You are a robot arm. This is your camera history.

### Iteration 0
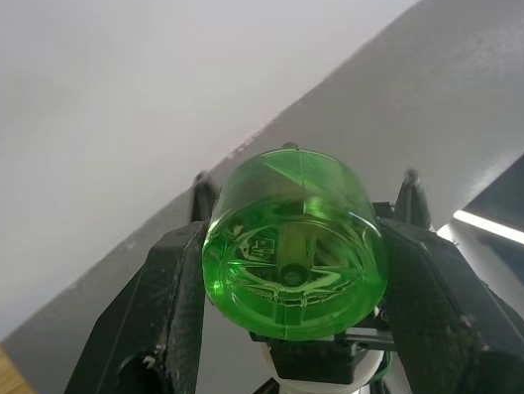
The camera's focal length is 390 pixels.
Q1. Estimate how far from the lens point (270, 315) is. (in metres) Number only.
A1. 0.09


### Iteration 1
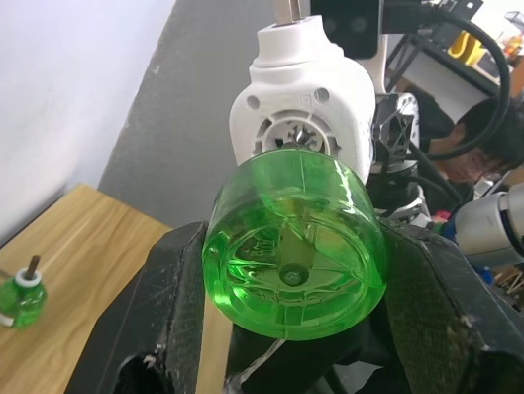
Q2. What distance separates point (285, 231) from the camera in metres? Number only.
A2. 0.09

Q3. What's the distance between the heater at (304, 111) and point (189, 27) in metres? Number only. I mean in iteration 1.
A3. 0.58

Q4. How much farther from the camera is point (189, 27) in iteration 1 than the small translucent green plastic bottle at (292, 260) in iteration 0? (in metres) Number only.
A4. 0.57

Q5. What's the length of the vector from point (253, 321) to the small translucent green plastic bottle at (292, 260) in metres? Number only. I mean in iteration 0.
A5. 0.02

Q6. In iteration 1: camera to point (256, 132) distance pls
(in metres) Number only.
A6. 0.16

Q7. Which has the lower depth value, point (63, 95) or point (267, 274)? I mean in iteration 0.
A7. point (267, 274)

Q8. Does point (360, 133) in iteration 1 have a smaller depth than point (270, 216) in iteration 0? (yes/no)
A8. no

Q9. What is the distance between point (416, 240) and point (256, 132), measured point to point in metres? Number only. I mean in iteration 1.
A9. 0.09

